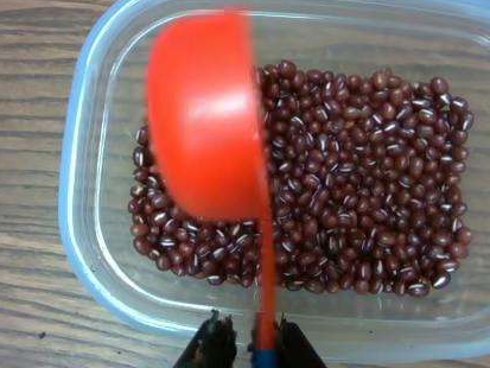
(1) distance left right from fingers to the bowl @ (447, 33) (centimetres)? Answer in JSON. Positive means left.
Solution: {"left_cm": -9.6}
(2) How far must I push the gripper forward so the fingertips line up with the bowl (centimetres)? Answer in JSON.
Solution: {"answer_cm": 14.2}
